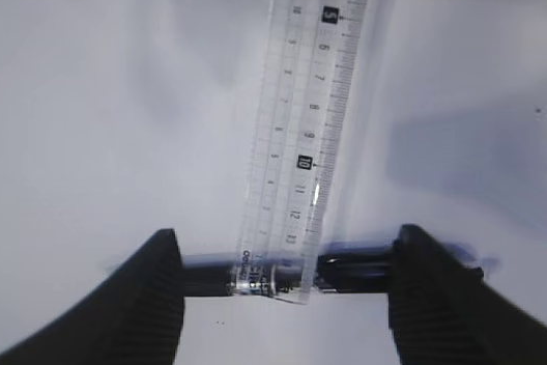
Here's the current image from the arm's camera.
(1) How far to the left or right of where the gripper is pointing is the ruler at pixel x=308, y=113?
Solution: About 11 mm to the right.
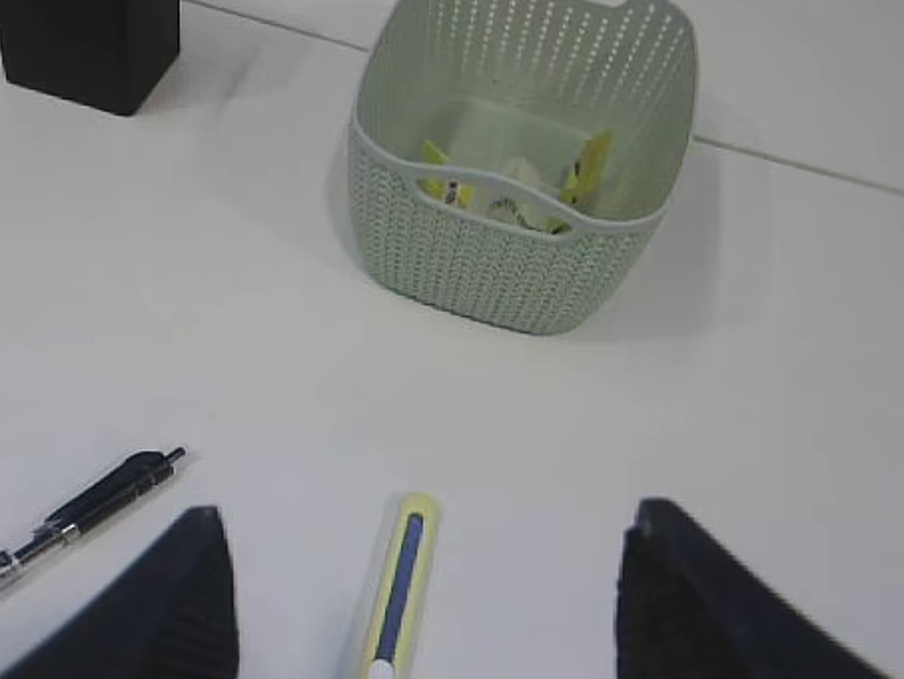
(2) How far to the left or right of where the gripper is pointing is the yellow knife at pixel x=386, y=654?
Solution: About 10 mm to the left.
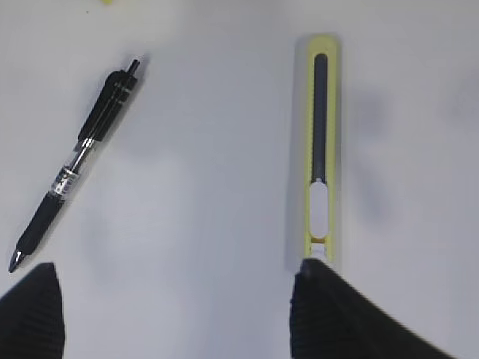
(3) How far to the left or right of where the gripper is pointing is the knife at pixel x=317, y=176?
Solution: About 75 mm to the right.
